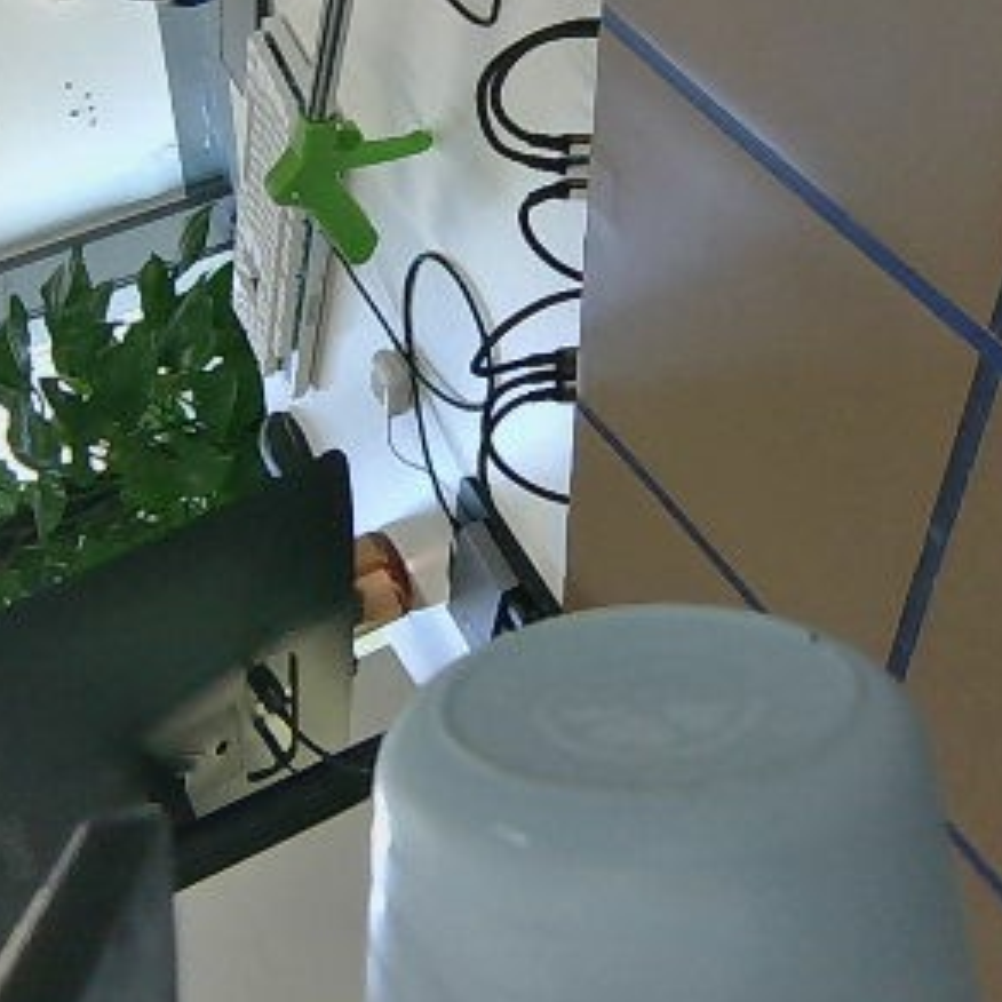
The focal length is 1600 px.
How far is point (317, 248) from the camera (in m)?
1.35
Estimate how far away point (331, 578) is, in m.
1.10
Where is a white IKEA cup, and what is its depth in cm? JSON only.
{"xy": [667, 856], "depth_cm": 14.2}
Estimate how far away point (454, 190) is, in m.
1.08
